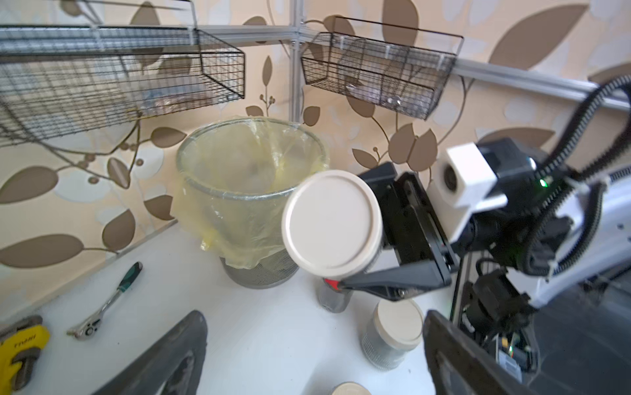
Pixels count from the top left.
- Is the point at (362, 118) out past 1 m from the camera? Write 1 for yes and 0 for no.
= 0
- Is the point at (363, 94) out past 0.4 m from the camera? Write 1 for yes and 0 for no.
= 1
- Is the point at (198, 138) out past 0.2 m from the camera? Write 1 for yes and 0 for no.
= 1
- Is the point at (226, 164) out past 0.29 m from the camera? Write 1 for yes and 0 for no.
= 1
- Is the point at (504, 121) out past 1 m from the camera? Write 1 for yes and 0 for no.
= 0
